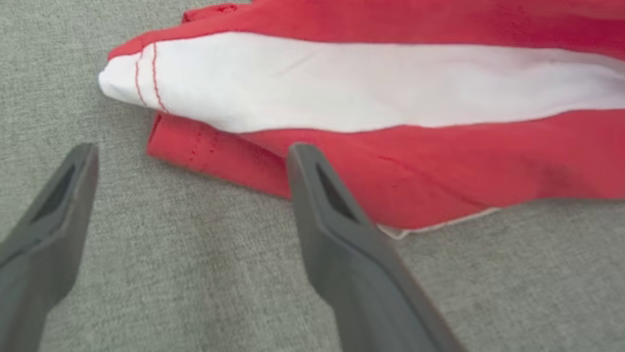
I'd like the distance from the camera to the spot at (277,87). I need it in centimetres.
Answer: Depth: 13.9 centimetres.
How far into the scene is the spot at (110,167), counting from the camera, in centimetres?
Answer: Approximately 13.8 centimetres.
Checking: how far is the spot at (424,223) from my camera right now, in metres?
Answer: It's about 0.149 metres away.
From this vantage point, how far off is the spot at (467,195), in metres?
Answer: Looks like 0.153 metres.
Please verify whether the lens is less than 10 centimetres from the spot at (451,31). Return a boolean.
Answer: false
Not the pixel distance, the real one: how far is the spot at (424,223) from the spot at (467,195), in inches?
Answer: My estimate is 0.6 inches.
